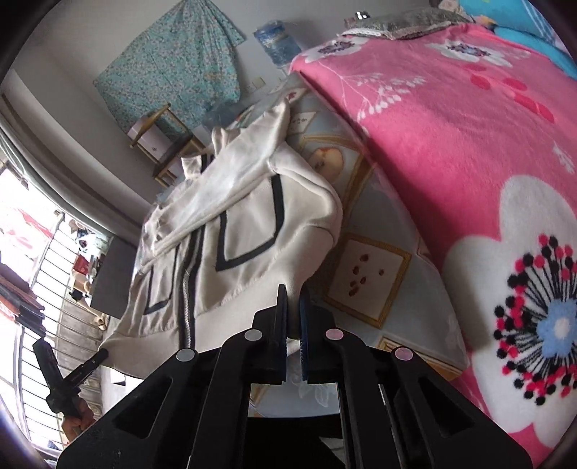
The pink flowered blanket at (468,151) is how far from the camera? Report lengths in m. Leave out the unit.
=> 0.156
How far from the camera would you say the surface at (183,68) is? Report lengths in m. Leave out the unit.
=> 1.257
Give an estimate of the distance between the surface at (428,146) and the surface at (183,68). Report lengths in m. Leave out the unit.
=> 1.981
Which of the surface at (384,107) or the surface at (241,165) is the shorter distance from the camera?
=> surface at (384,107)
